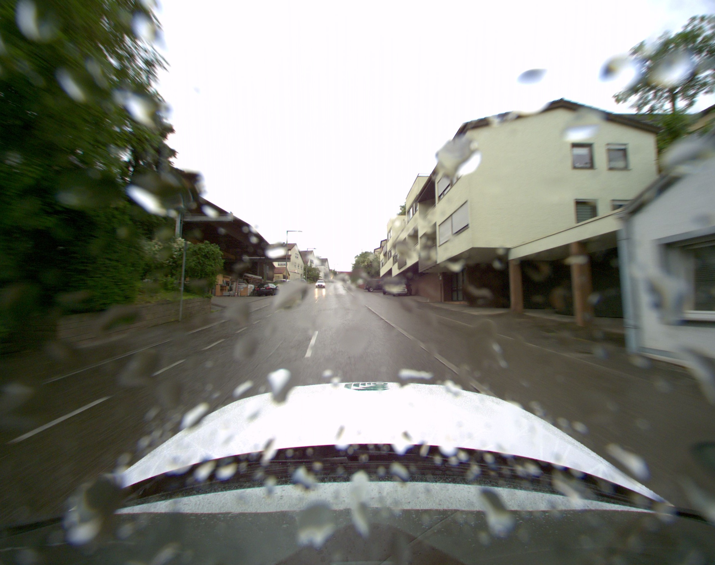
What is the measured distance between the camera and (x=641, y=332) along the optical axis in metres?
4.82

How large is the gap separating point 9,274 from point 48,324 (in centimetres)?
176

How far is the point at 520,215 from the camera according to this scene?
11.9 metres

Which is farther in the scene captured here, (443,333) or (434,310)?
(434,310)

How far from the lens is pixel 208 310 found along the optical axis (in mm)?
13208

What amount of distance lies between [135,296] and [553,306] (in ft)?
52.2

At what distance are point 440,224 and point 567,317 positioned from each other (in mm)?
8073

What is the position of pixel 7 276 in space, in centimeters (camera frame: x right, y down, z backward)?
(-638, -9, -480)

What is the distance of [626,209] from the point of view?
16.4ft

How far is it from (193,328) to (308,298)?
1666 cm

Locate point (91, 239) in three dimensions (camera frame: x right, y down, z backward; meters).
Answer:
(-6.59, -0.99, -6.52)

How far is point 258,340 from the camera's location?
7.43 m

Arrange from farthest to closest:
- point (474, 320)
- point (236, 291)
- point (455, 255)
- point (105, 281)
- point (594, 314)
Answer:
point (236, 291)
point (455, 255)
point (474, 320)
point (594, 314)
point (105, 281)

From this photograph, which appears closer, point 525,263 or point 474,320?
point 474,320

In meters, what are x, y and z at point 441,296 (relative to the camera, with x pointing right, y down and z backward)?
(6.11, 1.16, -20.66)

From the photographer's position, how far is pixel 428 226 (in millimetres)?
18297

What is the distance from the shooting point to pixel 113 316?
7.52m

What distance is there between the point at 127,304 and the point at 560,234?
1385 cm

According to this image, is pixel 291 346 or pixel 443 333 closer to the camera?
pixel 291 346

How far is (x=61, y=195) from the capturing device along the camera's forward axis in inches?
206

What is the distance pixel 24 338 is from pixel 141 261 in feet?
9.93

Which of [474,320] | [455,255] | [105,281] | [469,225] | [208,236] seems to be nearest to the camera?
[105,281]

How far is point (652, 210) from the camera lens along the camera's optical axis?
181 inches
